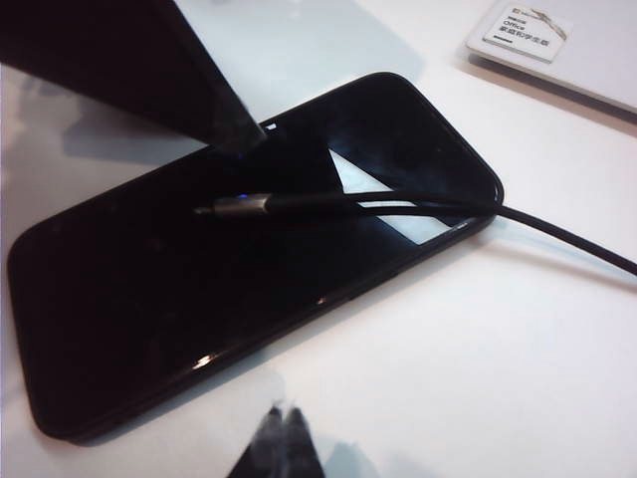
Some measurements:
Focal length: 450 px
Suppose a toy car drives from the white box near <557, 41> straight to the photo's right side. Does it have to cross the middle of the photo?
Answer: no
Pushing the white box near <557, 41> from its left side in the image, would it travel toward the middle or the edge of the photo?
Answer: the edge
